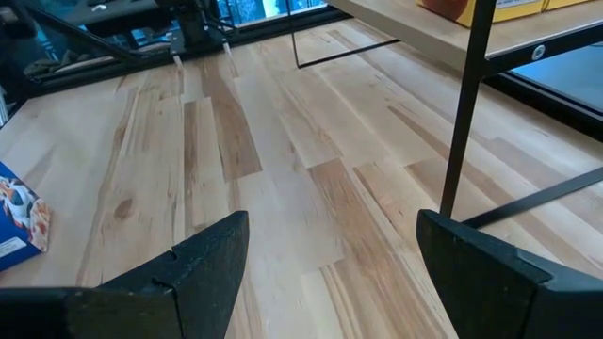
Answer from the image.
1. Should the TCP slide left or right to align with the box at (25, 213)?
Left
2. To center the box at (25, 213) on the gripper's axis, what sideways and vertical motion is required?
0.281 m left and 0.085 m down
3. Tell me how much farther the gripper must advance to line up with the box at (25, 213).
0.161 m
